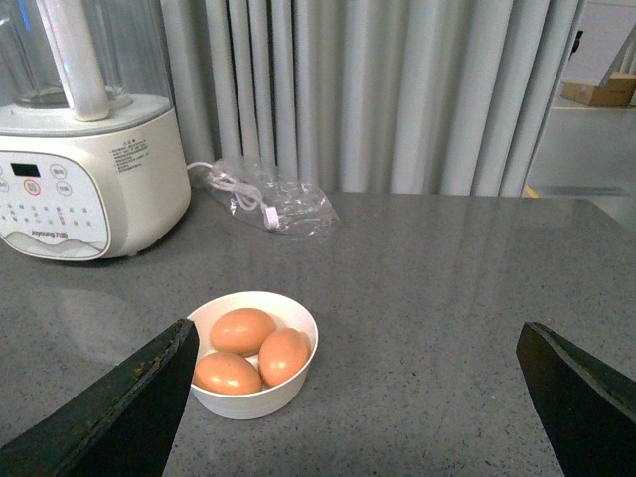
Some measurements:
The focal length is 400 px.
Input: What's the range from the camera to the egg at (241, 330)? Round it. Tell me briefly.
Output: Roughly 34 centimeters from the viewpoint.
Input: How much approach distance remains between the fingertips and the bowl at (288, 312)? Round it. Tell me briefly.
Output: Looks like 21 centimeters.
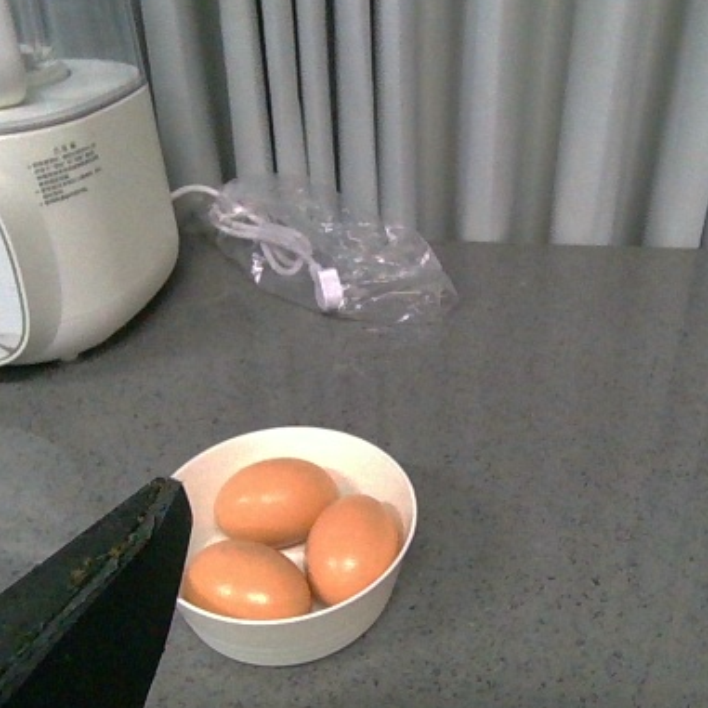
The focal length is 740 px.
Input: What's the range from the camera to the egg at (354, 541)? Round it. Tell me briefly.
Output: Roughly 31 centimeters from the viewpoint.
Input: How much approach distance remains between the fingertips and the bowl at (359, 465)? Round it. Tell me briefly.
Output: Looks like 21 centimeters.
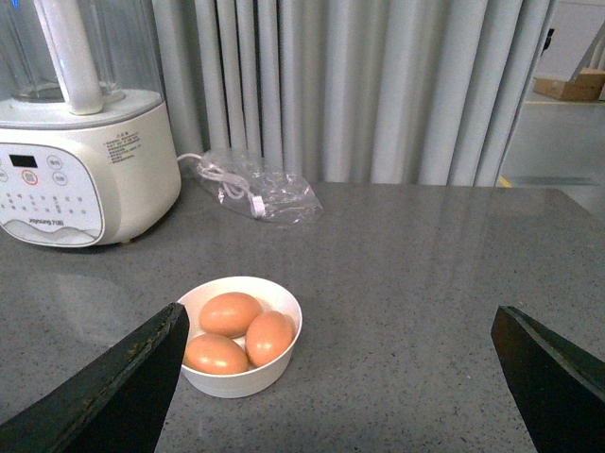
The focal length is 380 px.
Input: What's the range from the camera to the egg at (228, 315)? Round it. Tell me briefly.
Output: Roughly 34 centimeters from the viewpoint.
Input: How much approach distance remains between the fingertips and the bowl at (274, 296)? Round it. Tell me briefly.
Output: Looks like 21 centimeters.
